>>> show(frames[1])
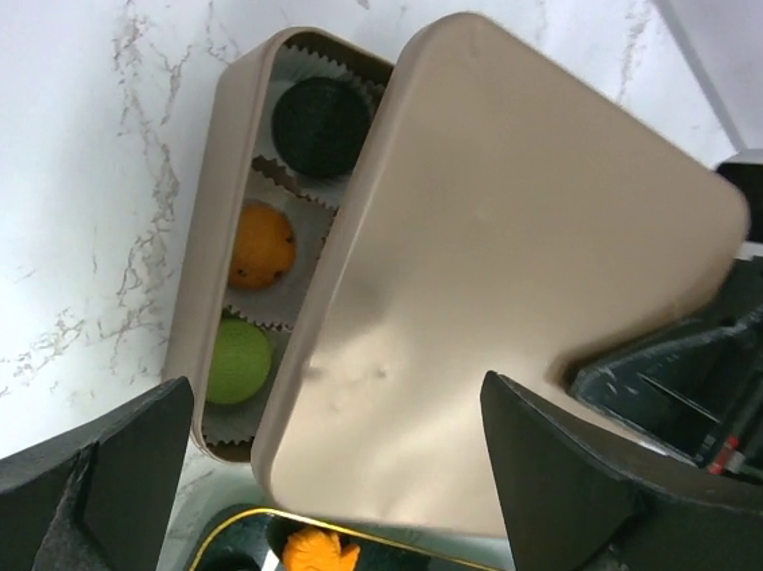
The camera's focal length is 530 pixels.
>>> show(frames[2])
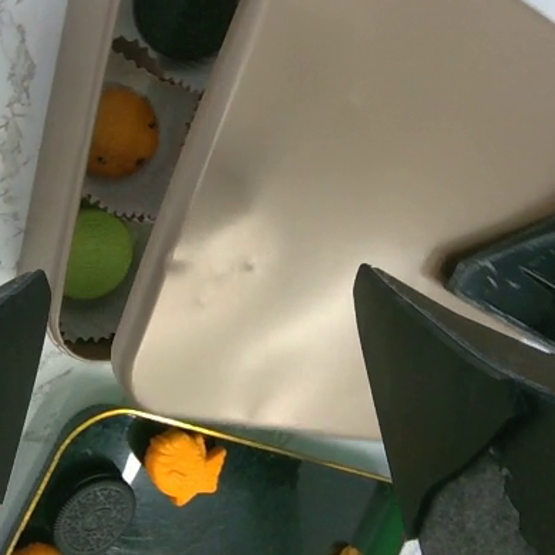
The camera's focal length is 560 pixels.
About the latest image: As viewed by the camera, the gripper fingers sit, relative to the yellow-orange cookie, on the right.
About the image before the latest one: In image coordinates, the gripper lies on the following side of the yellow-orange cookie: right.
